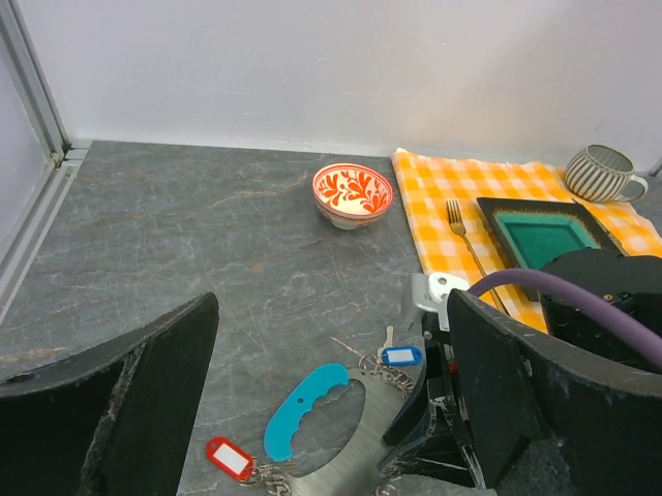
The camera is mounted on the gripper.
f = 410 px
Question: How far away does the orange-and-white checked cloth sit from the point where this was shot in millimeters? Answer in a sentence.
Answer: Seen from the camera, the orange-and-white checked cloth lies at a depth of 617 mm.

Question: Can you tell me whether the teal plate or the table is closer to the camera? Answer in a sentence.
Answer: Of the teal plate and the table, the one in front from the camera's view is the table.

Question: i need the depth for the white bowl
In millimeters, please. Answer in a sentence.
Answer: The z-distance from the camera to the white bowl is 614 mm.

